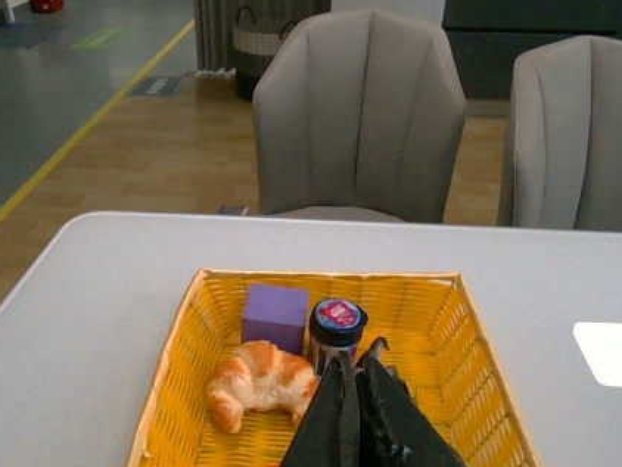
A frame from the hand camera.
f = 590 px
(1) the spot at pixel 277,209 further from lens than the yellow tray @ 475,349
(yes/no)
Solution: Yes
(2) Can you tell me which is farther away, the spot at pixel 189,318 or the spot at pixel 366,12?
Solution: That's the spot at pixel 366,12.
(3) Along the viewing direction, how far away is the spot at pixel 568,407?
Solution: The depth is 53.2 cm.
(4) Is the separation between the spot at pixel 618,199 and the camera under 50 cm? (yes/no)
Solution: No
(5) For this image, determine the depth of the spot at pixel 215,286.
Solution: It's 59.2 cm away.
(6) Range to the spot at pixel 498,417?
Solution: About 45.1 cm from the camera.
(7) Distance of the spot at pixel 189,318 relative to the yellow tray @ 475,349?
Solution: About 25.8 cm apart.
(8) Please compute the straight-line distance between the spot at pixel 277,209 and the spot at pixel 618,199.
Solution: My estimate is 70.2 cm.
